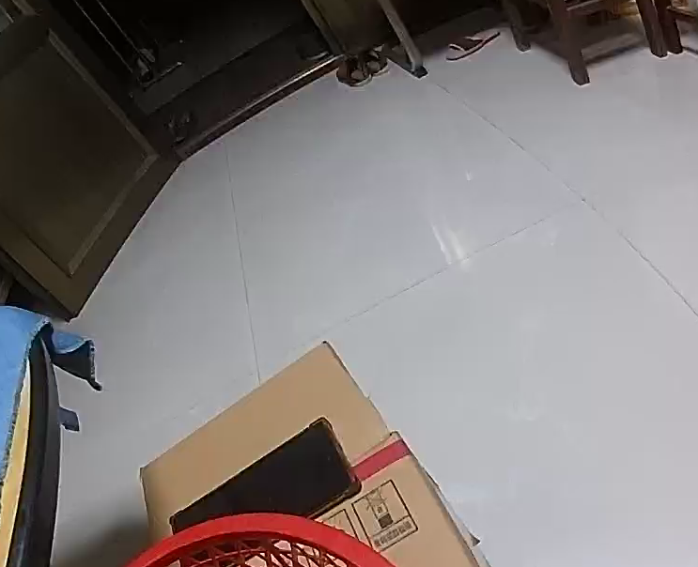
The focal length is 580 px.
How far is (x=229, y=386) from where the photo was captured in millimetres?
1279

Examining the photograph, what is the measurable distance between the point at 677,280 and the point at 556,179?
418 mm

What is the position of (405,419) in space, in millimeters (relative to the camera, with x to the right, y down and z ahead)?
(100, 235, 991)

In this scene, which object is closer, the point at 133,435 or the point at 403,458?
the point at 403,458

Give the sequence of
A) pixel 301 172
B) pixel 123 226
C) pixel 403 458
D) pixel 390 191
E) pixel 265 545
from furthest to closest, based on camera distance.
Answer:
pixel 123 226, pixel 301 172, pixel 390 191, pixel 403 458, pixel 265 545

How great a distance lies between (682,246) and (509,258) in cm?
35.7

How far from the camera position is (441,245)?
1282 millimetres

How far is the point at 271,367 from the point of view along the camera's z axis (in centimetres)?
125.1

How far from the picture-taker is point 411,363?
107.6 centimetres

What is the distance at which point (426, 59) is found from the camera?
2092 mm

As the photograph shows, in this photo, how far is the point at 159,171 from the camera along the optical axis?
243.5 centimetres

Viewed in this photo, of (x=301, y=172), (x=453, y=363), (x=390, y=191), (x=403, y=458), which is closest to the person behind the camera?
(x=403, y=458)

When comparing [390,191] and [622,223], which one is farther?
[390,191]

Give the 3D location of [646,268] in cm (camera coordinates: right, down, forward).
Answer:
(54.8, -5.3, 97.6)

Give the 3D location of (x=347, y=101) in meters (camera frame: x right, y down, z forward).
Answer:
(0.001, -0.691, 2.115)

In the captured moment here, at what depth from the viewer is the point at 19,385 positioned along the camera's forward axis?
39.6 centimetres

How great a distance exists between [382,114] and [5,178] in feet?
4.285

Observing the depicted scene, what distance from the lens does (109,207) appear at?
2.172 metres

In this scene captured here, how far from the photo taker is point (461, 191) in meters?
1.390

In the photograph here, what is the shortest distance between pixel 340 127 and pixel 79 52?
1.158m

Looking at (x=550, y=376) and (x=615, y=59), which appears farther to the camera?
(x=615, y=59)

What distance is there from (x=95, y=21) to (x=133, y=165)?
2.192 meters

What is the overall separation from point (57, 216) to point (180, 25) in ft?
7.577
